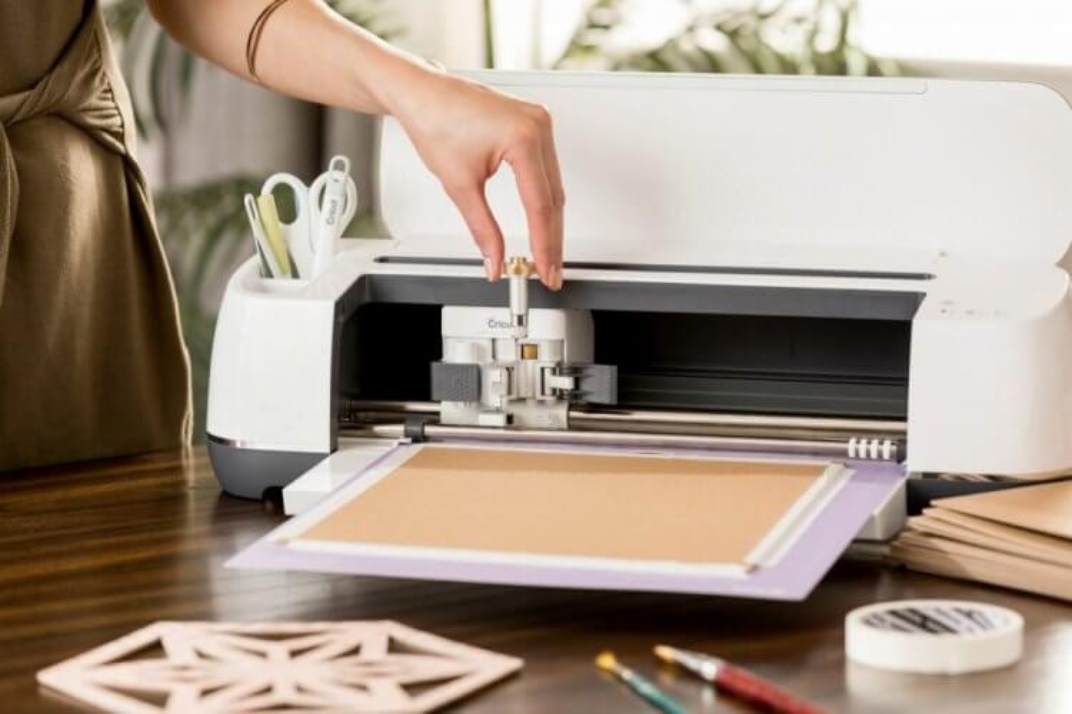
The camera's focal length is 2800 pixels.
Give me the longest visible dimension of the washi tape roll at (934,636). In metres, please. Answer in JSON. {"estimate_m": 0.10}
Give me the longest visible dimension of the lilac cutting mat. In metres, please. Answer in JSON. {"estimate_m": 0.36}
Give me the longest visible dimension of the kraft cardboard sheet at (572,510). In metres, please. Answer in JSON. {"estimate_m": 0.35}
